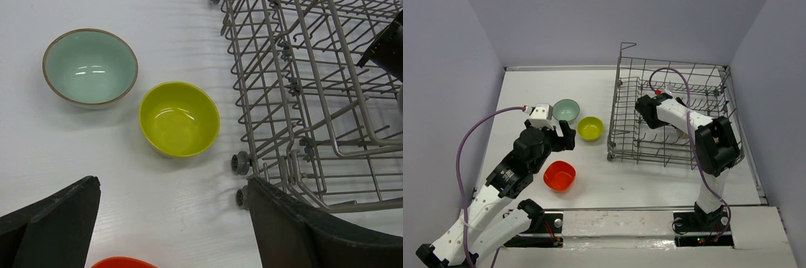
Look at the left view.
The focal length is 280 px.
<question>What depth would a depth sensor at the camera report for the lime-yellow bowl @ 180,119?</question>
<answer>43 centimeters</answer>
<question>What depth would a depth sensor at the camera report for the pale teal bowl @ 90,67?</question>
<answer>41 centimeters</answer>
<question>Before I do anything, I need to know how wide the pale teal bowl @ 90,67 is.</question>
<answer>12 centimeters</answer>
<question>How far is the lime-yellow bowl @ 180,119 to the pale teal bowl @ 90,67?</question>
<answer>15 centimeters</answer>
